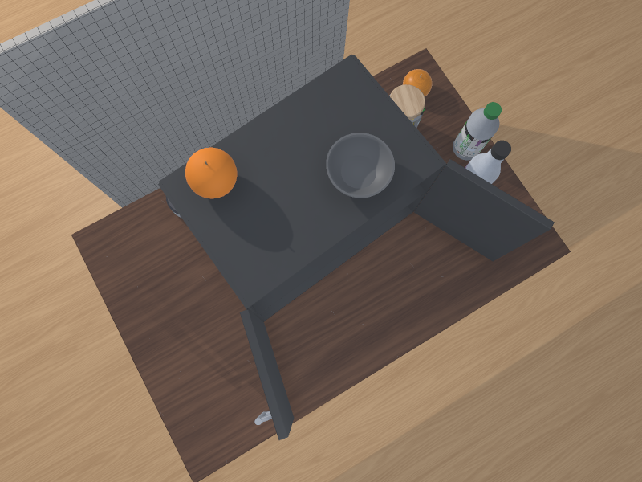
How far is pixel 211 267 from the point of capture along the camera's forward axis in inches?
41.59

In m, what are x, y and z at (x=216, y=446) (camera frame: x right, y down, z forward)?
(-0.200, 0.392, 0.976)

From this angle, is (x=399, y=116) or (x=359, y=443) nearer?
(x=399, y=116)

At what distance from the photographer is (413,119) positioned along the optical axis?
40.27 inches

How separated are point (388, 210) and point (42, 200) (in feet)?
4.730

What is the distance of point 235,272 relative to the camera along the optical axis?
783 millimetres

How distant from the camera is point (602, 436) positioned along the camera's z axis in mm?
1692

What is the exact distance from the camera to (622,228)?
186.1cm

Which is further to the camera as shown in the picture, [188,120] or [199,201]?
[188,120]

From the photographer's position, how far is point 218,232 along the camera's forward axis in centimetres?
79.8

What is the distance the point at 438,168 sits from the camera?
2.721 feet

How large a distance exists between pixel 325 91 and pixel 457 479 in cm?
136.4

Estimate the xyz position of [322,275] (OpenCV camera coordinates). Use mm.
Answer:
(2, 72, 1051)

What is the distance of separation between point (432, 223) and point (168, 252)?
557mm

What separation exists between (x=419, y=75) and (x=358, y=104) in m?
0.318

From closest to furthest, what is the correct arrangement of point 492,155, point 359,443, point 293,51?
point 492,155 < point 293,51 < point 359,443

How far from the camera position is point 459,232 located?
103.9 cm
